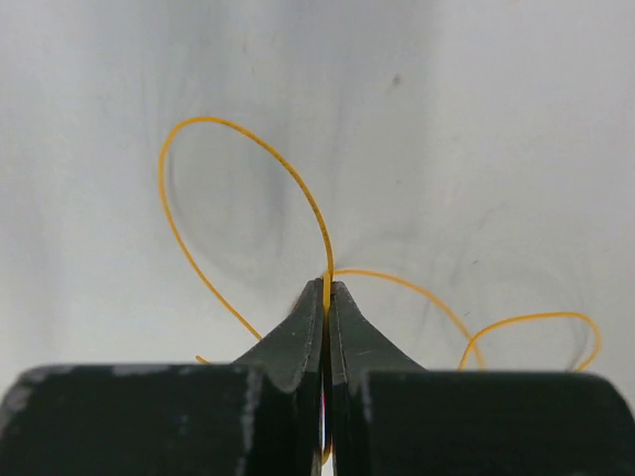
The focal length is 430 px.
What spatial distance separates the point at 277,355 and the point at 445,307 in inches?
6.51

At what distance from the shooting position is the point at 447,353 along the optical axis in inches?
9.34

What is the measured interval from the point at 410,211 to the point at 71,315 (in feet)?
0.625

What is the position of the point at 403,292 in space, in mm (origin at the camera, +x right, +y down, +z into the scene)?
(46, 29, 228)

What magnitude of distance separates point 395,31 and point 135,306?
19.1 centimetres

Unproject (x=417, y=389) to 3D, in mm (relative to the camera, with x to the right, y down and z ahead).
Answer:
(8, 11, 32)

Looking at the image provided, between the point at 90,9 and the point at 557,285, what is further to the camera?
the point at 557,285

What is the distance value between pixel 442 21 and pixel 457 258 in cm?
11.4

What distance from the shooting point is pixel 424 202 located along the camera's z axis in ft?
0.705

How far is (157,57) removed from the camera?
0.657 feet

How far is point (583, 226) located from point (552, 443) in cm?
22.2

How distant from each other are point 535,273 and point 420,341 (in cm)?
7.1

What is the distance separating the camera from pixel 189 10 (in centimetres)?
19.4

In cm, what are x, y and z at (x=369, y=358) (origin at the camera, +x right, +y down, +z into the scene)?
(1.0, 2.3, 8.2)

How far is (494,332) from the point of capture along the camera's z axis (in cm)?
23.3

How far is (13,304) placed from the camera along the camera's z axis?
0.776ft

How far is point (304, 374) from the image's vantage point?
0.238ft

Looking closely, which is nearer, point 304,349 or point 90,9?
point 304,349

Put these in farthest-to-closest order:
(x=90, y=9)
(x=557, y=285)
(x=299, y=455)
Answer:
1. (x=557, y=285)
2. (x=90, y=9)
3. (x=299, y=455)

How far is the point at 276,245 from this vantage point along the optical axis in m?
0.223

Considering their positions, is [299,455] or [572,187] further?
[572,187]

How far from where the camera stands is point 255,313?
9.20 inches

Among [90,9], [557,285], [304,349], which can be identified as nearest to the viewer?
[304,349]
